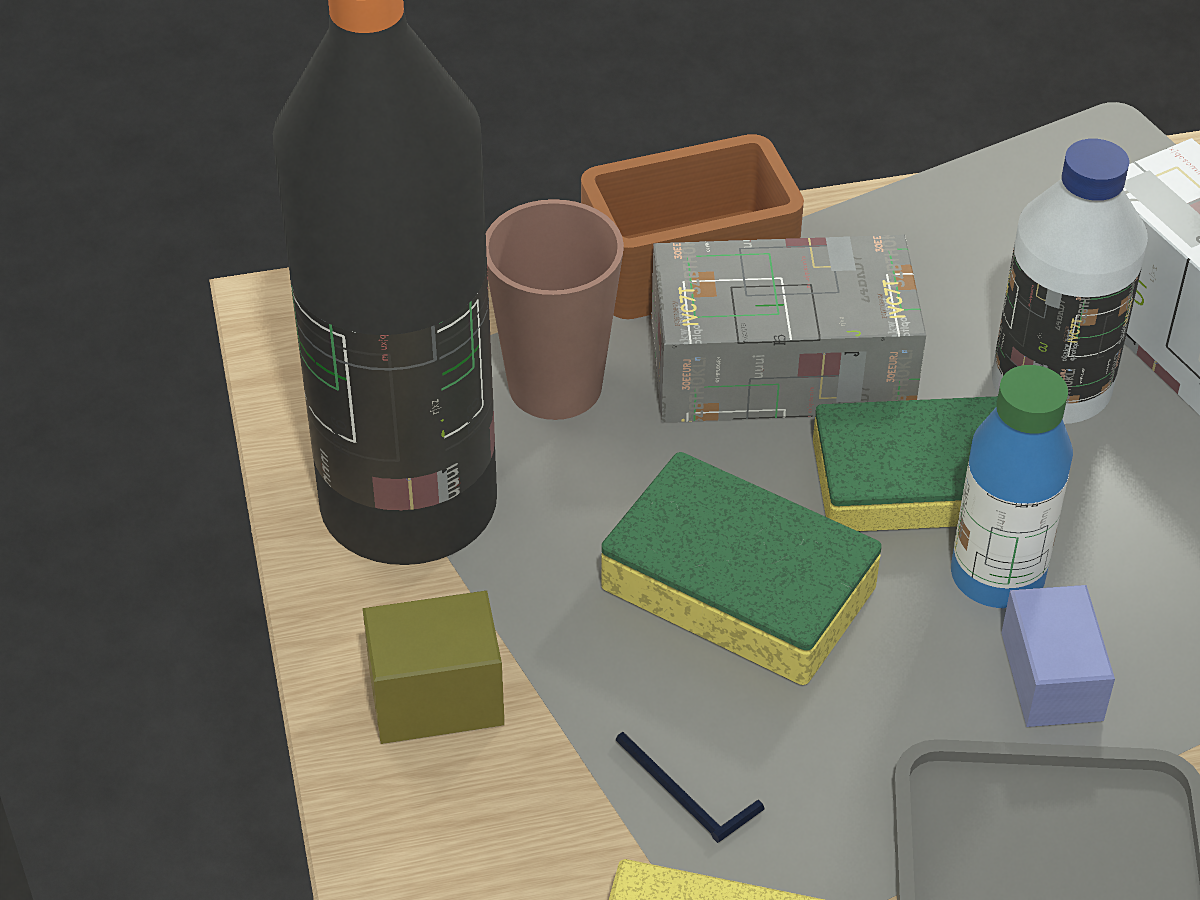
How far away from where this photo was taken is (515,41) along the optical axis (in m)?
2.728

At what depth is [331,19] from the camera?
95.1cm

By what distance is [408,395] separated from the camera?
1.057m

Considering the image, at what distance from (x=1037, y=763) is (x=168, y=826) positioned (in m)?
1.106

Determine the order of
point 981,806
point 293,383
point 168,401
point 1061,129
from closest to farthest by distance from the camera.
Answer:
point 981,806
point 293,383
point 1061,129
point 168,401

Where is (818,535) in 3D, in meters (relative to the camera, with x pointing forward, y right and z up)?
(1.112, 0.103, -0.040)

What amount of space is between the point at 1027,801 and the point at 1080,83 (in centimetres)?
176.5

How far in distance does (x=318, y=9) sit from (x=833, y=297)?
1.701 metres

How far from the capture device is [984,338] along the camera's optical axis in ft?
4.097

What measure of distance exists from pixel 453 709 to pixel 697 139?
1625 mm

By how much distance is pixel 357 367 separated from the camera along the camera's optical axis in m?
1.045

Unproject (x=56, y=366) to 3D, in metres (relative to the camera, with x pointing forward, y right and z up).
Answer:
(2.367, -0.544, 0.084)

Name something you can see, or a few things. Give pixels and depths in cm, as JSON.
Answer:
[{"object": "bottle", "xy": [1013, 489], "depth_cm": 106.4}, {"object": "block", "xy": [1057, 656], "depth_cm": 106.2}]

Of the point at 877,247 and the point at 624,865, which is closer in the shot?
the point at 624,865

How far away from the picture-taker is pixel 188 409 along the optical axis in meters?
2.327

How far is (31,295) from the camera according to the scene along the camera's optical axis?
2.437m

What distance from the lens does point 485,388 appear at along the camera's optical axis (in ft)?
3.592

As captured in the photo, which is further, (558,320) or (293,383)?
(293,383)
